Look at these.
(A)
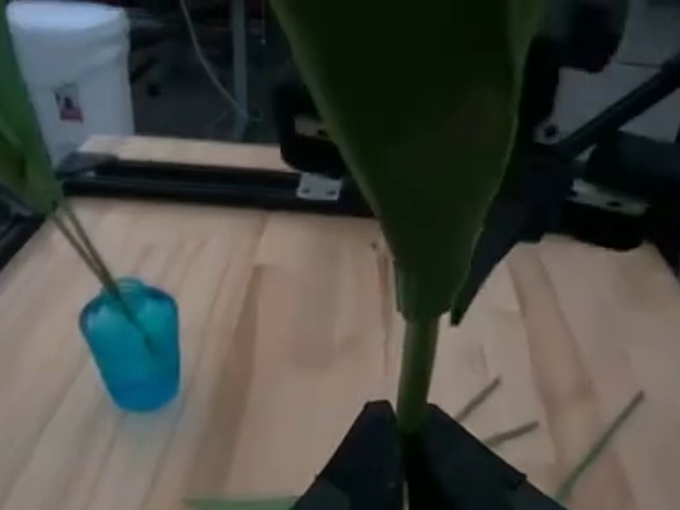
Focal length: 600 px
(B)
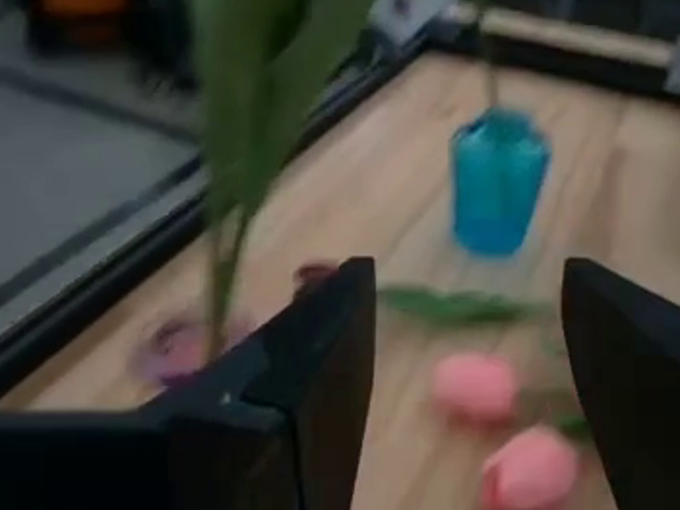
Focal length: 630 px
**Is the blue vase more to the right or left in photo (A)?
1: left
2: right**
1

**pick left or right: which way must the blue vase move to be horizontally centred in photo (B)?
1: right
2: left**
2

